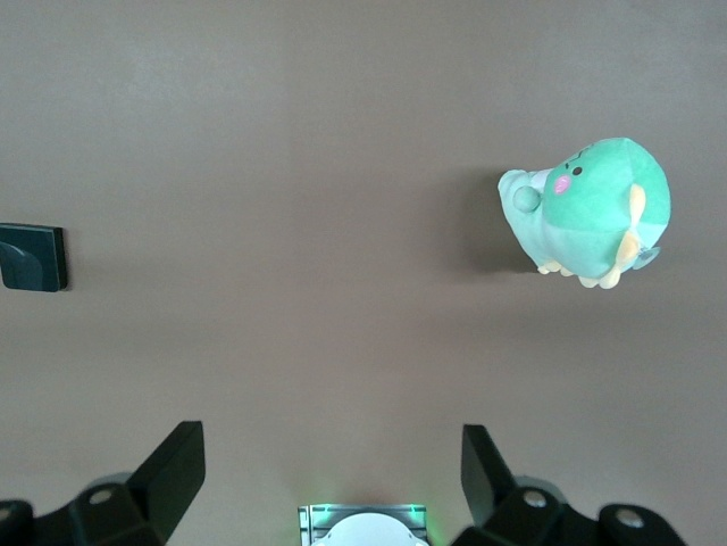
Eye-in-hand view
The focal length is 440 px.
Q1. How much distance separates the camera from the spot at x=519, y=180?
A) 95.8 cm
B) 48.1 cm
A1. B) 48.1 cm

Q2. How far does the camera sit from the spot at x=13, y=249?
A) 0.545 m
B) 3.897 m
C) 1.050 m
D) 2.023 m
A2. A) 0.545 m

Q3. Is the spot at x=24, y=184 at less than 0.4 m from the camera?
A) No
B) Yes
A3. A) No

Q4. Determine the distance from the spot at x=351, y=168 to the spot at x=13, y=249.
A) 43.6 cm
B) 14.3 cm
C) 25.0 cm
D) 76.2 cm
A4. A) 43.6 cm

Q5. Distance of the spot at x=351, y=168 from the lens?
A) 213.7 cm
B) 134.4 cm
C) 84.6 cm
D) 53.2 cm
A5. D) 53.2 cm

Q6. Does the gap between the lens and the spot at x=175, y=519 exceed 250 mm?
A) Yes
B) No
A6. B) No

